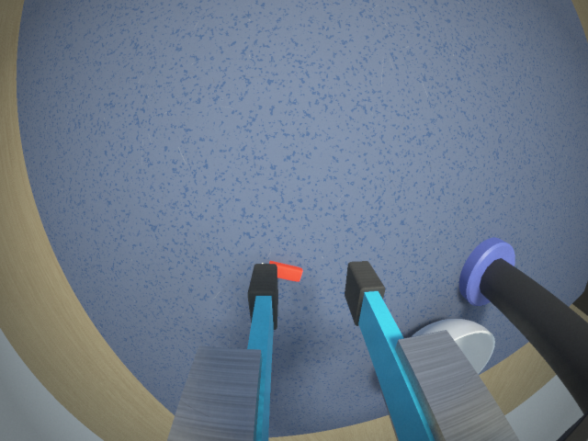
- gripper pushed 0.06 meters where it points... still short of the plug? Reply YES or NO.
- YES
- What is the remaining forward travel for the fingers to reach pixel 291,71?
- around 0.127 meters
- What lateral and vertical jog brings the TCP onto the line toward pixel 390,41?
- 0.086 meters right, 0.157 meters up
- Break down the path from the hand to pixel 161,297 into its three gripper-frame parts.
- 0.157 meters left, 0.107 meters down, 0.123 meters forward
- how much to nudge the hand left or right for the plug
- 0.010 meters left
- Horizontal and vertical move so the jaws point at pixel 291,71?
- 0.006 meters left, 0.117 meters up
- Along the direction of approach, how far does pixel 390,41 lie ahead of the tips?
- around 0.126 meters
